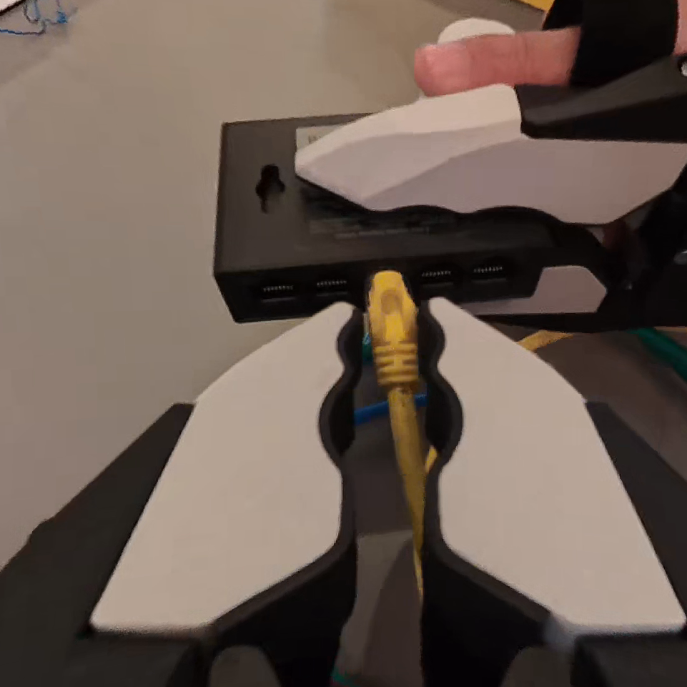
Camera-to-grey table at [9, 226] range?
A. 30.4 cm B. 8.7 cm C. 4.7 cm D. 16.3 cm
A
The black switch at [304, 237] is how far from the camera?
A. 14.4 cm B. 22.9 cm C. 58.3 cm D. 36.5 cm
A
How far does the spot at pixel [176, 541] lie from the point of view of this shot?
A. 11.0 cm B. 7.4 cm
B
